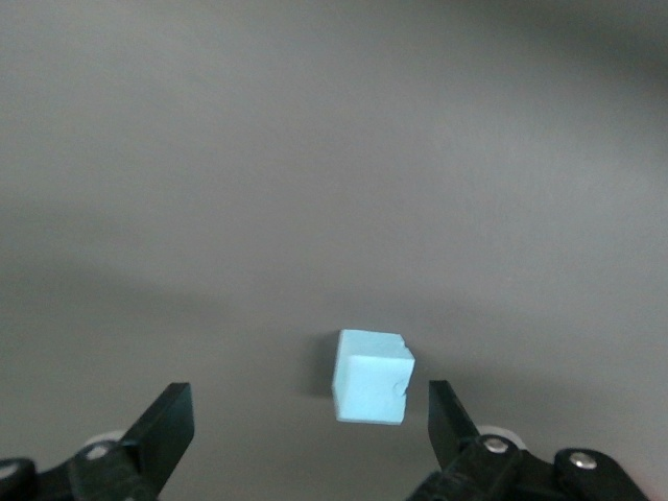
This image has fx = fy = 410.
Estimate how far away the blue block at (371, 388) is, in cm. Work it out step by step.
True size ≈ 8.4 cm
Opposite edges: (368, 423), (377, 331)
Size in the image = sqrt((377 - 368)^2 + (423 - 331)^2) = 92 px
Distance from the camera = focal length * true size / size in the image = 410 * 8.4 / 92 = 37.4 cm
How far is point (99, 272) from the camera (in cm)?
37.2
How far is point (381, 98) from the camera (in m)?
0.358
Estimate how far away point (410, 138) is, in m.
0.366
